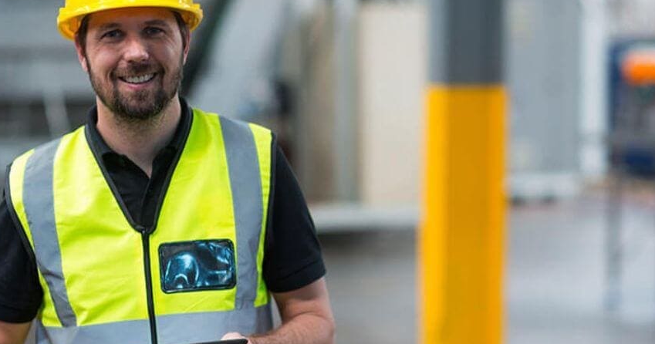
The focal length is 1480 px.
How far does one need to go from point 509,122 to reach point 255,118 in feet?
13.7

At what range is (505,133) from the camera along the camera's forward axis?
9317 millimetres

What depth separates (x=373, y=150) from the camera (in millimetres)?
16510

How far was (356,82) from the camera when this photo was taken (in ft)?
54.2

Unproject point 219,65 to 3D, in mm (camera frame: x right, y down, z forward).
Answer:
(-1049, -1030, 14383)

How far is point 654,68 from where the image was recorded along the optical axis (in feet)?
44.8

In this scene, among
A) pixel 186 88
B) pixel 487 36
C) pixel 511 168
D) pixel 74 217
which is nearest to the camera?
pixel 74 217

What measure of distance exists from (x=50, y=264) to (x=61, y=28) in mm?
588

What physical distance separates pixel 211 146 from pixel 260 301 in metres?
0.37

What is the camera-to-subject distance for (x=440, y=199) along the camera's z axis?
30.1 ft

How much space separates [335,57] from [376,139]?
103 cm

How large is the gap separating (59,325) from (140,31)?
2.26ft

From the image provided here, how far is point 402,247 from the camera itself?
16.6 meters

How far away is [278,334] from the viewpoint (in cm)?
332

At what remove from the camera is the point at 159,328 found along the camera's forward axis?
3236 millimetres

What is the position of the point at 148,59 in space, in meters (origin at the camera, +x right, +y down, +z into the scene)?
(-0.38, -0.24, 3.17)

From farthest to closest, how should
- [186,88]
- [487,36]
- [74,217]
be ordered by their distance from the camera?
[186,88]
[487,36]
[74,217]

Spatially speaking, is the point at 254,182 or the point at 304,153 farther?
the point at 304,153

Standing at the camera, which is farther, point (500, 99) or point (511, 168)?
point (511, 168)

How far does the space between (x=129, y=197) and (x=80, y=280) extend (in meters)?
0.22

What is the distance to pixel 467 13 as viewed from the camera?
909 centimetres

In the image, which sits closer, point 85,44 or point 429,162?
point 85,44

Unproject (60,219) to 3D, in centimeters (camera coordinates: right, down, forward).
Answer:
(-59, 10, 326)
